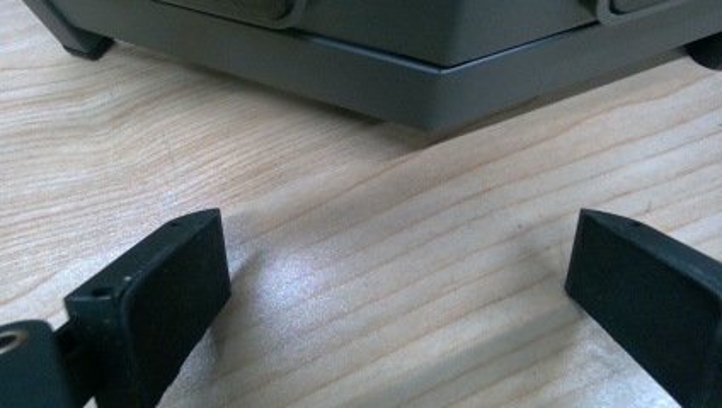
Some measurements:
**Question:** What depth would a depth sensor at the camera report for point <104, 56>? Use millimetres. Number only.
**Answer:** 179

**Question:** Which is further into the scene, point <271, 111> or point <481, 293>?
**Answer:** point <271, 111>

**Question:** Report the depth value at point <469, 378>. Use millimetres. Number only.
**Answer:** 117

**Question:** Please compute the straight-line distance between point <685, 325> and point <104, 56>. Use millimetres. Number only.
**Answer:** 236

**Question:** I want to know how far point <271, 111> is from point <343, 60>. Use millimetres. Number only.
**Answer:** 59

